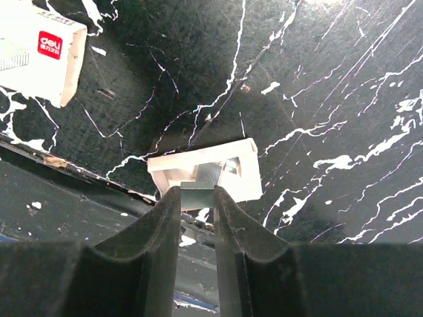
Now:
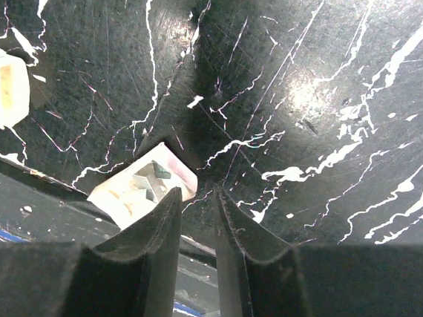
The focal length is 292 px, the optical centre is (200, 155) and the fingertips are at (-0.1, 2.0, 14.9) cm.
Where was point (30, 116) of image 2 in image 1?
[75, 95]
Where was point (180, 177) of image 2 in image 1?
[236, 166]
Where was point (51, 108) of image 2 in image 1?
[104, 86]
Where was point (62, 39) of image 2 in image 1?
[140, 8]
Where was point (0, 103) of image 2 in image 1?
[64, 76]
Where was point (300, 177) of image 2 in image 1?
[347, 165]
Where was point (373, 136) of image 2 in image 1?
[420, 127]
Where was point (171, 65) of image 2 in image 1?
[256, 48]
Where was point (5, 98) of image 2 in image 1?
[70, 70]
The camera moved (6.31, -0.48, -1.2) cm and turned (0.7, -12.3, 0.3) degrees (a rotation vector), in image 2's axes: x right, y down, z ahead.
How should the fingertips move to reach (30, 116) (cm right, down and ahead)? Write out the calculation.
Match in image 1: (75, 95)
Lens distortion: small
With the camera's turn undone = (75, 95) rotated by (-0.7, 12.3, -0.3) degrees = (144, 103)
Parallax in x = 144 − 30 = 114 px
Pixels from centre = 144 − 200 = -56 px
Depth = (focal length × move right − pixels from centre × move ahead) ÷ parallax = (292 × 6.31 − (-56) × (-1.2)) ÷ 114 = (1842.52 − 67.2) ÷ 114 = 1775.32 ÷ 114 = 15.6 cm
Right of the camera = (x − centre x) × depth ÷ focal length = (30 − 200) × 15.6 ÷ 292 = -9.1 cm
Down from the camera = (y − centre y) × depth ÷ focal length = (116 − 155) × 15.6 ÷ 292 = -2.1 cm
From the fingertips = (right, down, depth) − fingertips = (-9.1, -2.1, 15.6) − (-0.1, 2.0, 14.9) = (-9.0, -4.1, 0.7) cm
Would the fingertips close on that exact spot? no
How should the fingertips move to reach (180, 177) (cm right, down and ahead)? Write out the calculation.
Match in image 1: (236, 166)
Lens distortion: small
With the camera's turn undone = (236, 166) rotated by (-0.7, 12.3, -0.3) degrees = (303, 170)
Parallax in x = 303 − 180 = 123 px
Pixels from centre = 303 − 200 = 103 px
Depth = (focal length × move right − pixels from centre × move ahead) ÷ parallax = (292 × 6.31 − 103 × (-1.2)) ÷ 123 = (1842.52 − (-123.6)) ÷ 123 = 1966.12 ÷ 123 = 16.0 cm
Right of the camera = (x − centre x) × depth ÷ focal length = (180 − 200) × 16.0 ÷ 292 = -1.1 cm
Down from the camera = (y − centre y) × depth ÷ focal length = (177 − 155) × 16.0 ÷ 292 = 1.2 cm
From the fingertips = (right, down, depth) − fingertips = (-1.1, 1.2, 16.0) − (-0.1, 2.0, 14.9) = (-1.0, -0.8, 1.1) cm
Would the fingertips close on that exact spot? maybe
